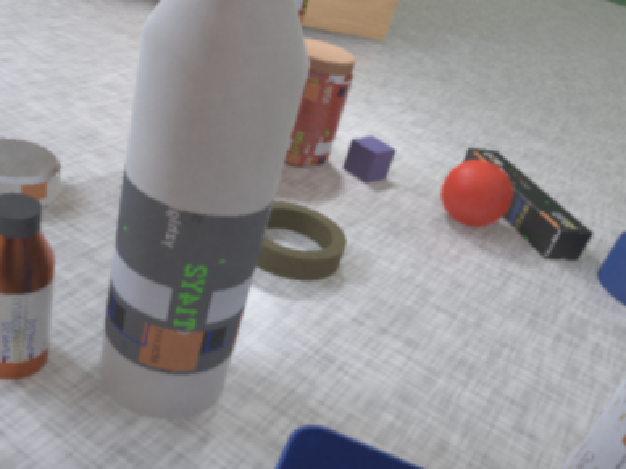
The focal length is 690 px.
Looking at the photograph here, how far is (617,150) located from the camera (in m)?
1.250

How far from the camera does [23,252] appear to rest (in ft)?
1.288

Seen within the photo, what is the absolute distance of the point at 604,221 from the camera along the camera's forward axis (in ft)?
3.102

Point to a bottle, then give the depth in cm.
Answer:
(202, 165), 35.0 cm

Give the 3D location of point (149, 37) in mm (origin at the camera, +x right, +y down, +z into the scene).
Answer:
(-80, -95, 338)

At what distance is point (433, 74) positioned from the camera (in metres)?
1.379

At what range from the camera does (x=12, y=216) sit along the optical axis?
1.256 feet

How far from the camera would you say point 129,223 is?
1.253ft

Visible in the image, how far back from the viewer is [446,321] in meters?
0.631

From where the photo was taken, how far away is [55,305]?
19.84 inches

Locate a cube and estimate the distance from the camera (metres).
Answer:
(368, 158), 0.840 metres
